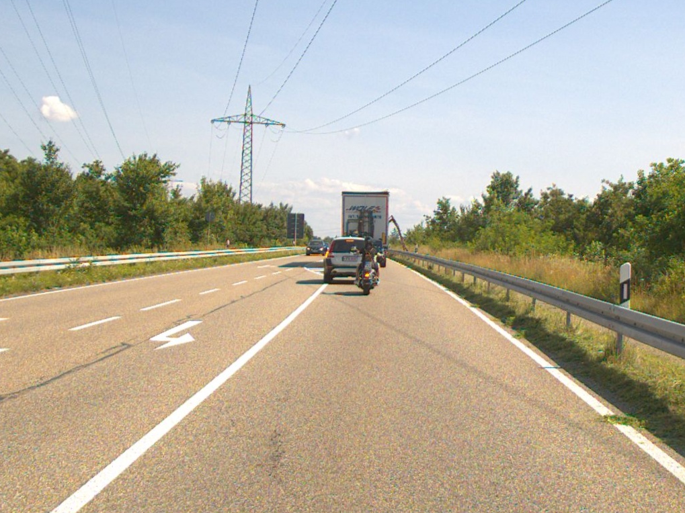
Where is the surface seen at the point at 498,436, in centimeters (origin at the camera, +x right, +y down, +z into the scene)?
(122, 135, 848)

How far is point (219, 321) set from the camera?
65.0ft

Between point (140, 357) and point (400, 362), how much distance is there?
330 cm

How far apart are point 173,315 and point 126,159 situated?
151 feet

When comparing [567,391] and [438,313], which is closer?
[567,391]

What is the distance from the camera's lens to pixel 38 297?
27.3 metres

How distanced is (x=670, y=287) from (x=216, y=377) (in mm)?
16080

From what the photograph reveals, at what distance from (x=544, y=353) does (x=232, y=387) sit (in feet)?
17.2

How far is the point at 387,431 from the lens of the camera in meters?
8.75

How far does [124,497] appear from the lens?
6.51 meters

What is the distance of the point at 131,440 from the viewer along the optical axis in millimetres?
8173

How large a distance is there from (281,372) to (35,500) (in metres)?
6.27

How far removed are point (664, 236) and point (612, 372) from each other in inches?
717

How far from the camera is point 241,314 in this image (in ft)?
70.6

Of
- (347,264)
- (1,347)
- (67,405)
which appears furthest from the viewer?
(347,264)

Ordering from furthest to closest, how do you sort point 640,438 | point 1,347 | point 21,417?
point 1,347 > point 21,417 > point 640,438

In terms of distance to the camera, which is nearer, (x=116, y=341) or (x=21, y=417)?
(x=21, y=417)

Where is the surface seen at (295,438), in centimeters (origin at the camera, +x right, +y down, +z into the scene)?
(-35, 133, 832)

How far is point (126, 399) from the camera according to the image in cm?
1028

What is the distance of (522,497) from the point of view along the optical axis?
652 cm

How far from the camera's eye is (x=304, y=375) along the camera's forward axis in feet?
40.0

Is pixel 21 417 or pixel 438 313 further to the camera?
pixel 438 313

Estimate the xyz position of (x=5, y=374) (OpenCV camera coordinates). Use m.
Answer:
(-3.65, 1.22, 12.01)
